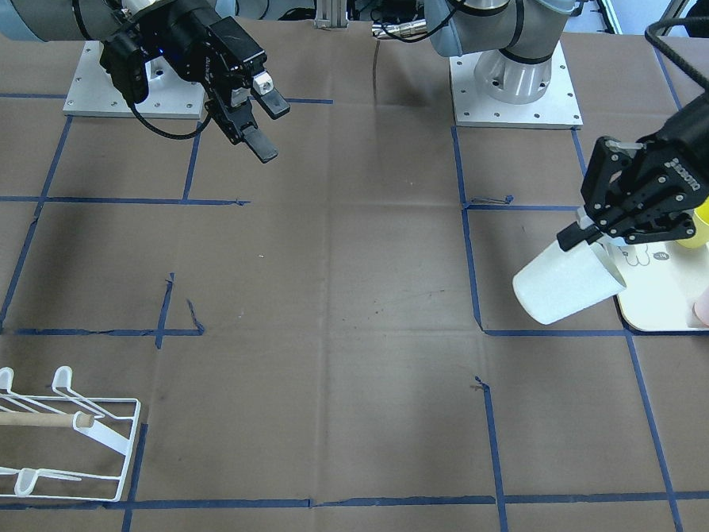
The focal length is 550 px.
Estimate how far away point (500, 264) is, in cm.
93.4
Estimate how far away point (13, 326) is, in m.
0.833
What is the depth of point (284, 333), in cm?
85.1
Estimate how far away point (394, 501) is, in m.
0.741
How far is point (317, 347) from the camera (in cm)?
84.0
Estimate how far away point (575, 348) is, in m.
0.861
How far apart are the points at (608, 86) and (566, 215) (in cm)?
35.9
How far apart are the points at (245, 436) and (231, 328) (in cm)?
16.6
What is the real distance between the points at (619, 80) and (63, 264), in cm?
112.0
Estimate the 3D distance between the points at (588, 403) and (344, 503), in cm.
38.6
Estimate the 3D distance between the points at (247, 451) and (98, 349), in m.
0.275
